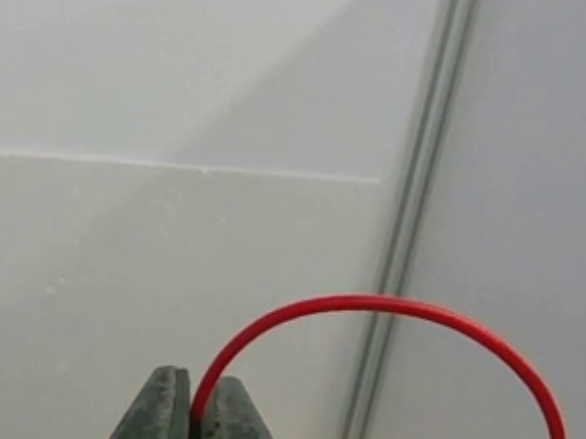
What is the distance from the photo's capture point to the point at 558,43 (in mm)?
970

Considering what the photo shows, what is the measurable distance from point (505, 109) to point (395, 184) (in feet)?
0.495

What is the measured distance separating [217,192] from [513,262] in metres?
0.341

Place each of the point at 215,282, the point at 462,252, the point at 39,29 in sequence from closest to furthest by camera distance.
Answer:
the point at 39,29
the point at 215,282
the point at 462,252

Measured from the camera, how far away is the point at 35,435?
818mm

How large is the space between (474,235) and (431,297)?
93 mm

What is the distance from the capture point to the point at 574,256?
3.098 feet

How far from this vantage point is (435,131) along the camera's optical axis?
1064 mm

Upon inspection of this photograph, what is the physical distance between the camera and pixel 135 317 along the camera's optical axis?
2.838ft

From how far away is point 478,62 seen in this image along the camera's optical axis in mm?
1040

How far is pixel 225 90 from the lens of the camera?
867mm

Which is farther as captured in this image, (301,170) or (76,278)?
(301,170)

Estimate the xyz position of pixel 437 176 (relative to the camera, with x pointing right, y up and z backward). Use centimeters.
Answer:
(16.8, 4.9, -107.3)

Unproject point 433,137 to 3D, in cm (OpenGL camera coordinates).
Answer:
(16.2, 9.4, -106.6)

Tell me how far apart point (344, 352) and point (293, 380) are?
0.274ft

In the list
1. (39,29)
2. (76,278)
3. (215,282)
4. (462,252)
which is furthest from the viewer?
(462,252)

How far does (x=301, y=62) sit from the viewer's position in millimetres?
922

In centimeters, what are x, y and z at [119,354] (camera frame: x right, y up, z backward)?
(-17.4, -13.5, -86.3)

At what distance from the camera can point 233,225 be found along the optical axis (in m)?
0.919

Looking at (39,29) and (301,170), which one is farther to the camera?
(301,170)

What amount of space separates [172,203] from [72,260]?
0.385 ft

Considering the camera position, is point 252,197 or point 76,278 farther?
point 252,197

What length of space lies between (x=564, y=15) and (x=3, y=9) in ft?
1.903
